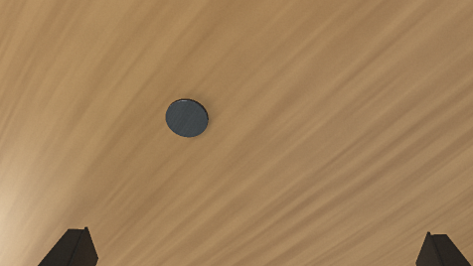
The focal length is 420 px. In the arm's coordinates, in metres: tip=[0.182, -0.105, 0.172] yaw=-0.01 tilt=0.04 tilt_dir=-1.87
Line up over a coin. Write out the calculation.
Coin: pixel (187, 117)
Spot straight below the gripper: (261, 111)
Offset right in the picture ≈ -0.033 m
Offset up in the picture ≈ -0.002 m
Picture right, in the arm's axes = (cos(yaw), sin(yaw)) = (cos(-0.01), sin(-0.01)) = (1.000, -0.010)
Picture up, in the arm's axes = (-sin(yaw), cos(yaw)) = (0.010, 1.000)
Move = offset right · picture right + offset up · picture up = -0.033 · (1.000, -0.010) + (-0.002) · (0.010, 1.000) = (-0.033, -0.002) m
New position = tip + move = (0.182, -0.105) + (-0.033, -0.002) = (0.149, -0.107) m
Distance to move = √((-0.033)² + (-0.002)²) = 0.033 m
Lined up before the move (within 0.02 m)? 0.033 ≥ 0.02, so no
